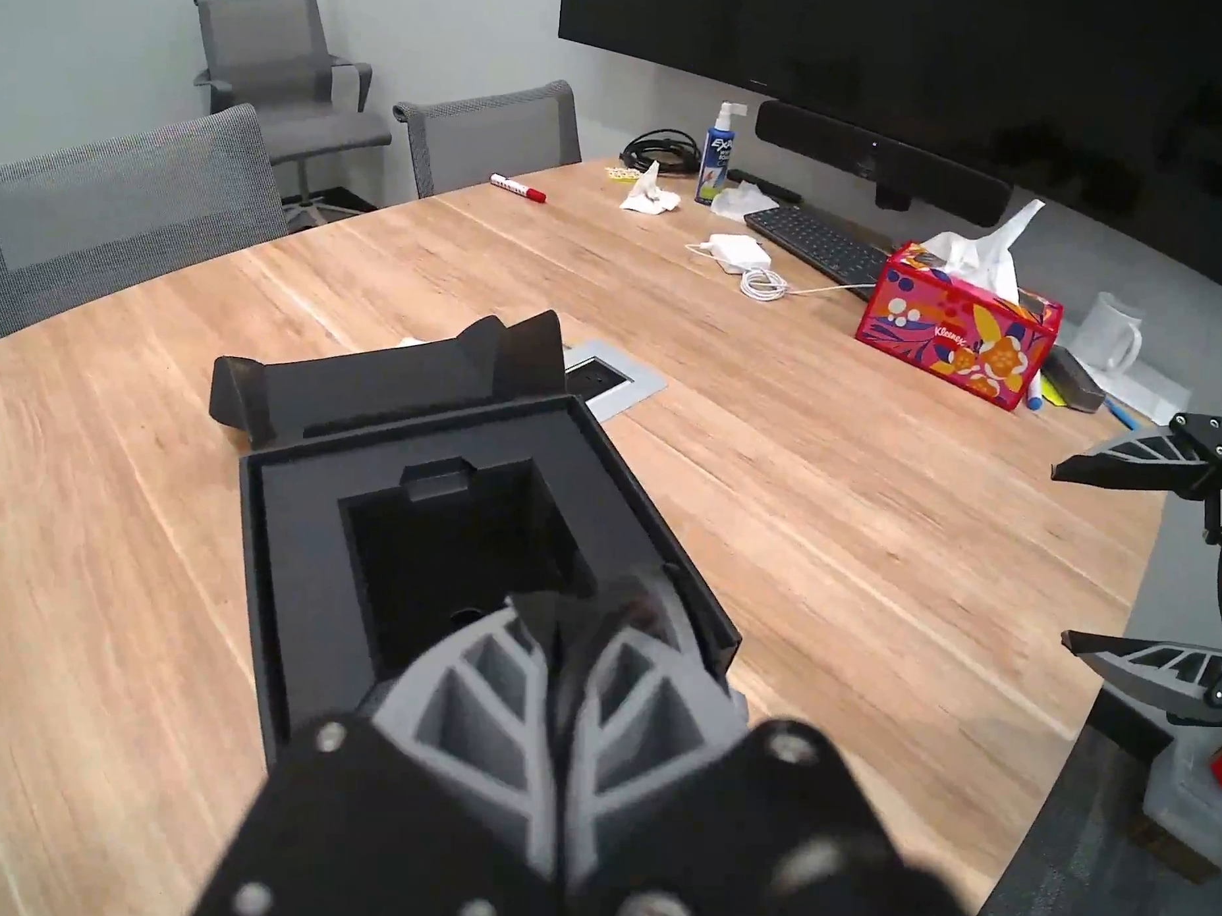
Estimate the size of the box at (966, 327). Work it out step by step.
Real span ≈ 22.4 cm
Opposite edges: (877, 287), (1042, 361)
Span in the image = √((1042 - 877)² + (361 - 287)²) = 181 px
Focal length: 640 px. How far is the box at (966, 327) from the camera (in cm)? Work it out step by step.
Distance from the camera = focal length · real span / span in the image = 640 · 22.4 / 181 = 79.2 cm
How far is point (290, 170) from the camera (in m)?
2.511
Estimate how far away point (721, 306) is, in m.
0.901
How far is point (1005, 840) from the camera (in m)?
0.375
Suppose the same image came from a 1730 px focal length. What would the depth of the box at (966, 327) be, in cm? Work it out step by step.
Distance from the camera = focal length · real span / span in the image = 1730 · 22.4 / 181 = 214.1 cm
